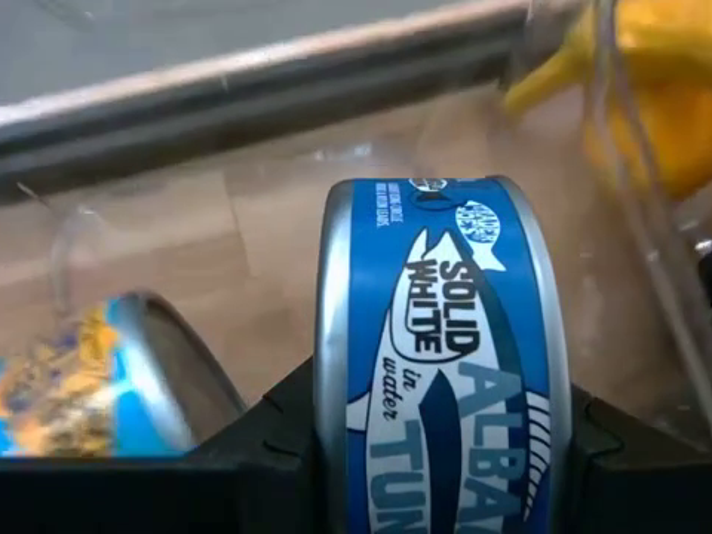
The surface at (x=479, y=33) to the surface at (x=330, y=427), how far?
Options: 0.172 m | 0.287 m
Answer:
0.172 m
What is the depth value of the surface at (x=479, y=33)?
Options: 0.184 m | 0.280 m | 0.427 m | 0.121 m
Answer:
0.184 m
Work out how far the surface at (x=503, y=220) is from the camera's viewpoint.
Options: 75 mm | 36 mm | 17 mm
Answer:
75 mm
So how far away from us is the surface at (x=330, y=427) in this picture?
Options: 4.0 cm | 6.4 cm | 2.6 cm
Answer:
6.4 cm
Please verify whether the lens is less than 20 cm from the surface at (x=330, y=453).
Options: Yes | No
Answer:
Yes
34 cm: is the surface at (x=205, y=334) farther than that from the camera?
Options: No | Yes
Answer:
No
